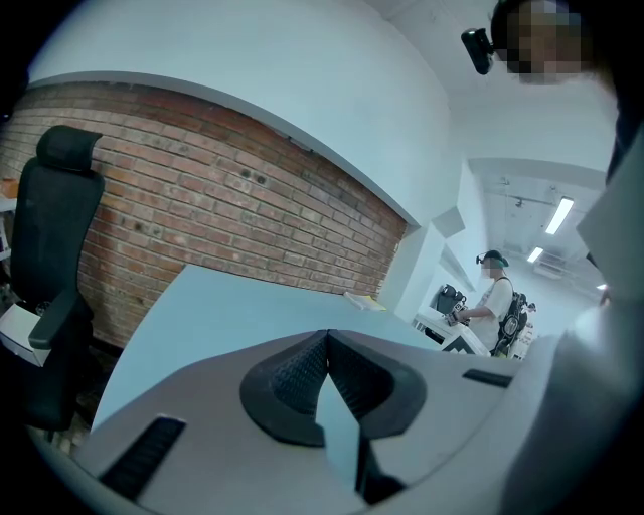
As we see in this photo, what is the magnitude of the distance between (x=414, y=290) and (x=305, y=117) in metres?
1.299

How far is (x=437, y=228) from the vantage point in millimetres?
1059

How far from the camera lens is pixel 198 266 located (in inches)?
21.74

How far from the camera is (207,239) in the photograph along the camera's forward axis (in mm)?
552

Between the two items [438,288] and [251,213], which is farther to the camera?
[438,288]

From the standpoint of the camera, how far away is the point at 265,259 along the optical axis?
2.282ft

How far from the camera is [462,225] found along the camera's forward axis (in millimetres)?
1004

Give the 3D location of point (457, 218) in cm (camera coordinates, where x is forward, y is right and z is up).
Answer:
(93.7, 102.4, 28.6)

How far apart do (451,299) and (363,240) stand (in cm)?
224.6

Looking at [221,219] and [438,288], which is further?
[438,288]

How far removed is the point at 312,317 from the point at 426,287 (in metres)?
1.137

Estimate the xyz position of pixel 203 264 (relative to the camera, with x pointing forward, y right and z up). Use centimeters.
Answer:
(56.3, -52.8, -3.6)

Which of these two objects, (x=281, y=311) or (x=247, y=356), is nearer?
(x=247, y=356)

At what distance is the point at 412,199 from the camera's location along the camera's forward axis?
2.910 feet

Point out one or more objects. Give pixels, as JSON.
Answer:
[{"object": "person", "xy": [495, 303]}]

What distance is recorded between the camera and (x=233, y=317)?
0.387 meters

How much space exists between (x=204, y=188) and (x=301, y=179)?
1.402 ft

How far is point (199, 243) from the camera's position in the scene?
1.764 feet
